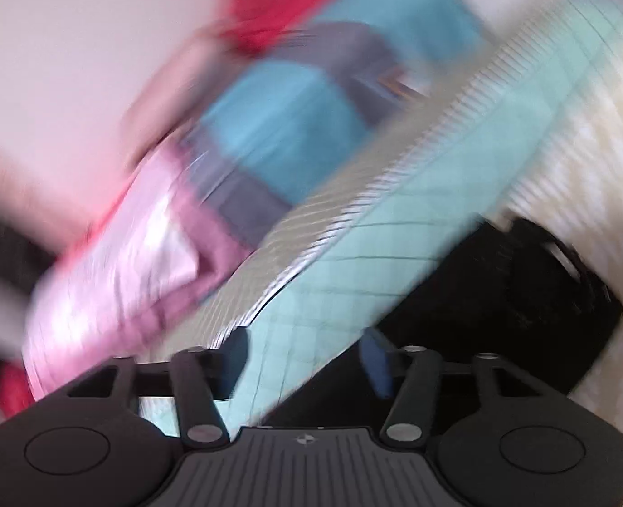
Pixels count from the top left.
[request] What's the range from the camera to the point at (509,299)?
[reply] 0.167 m
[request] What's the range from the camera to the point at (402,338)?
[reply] 0.198 m
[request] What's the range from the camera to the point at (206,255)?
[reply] 0.772 m
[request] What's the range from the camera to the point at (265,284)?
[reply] 0.308 m
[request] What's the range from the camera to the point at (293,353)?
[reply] 0.250 m
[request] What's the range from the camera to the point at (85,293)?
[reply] 0.857 m
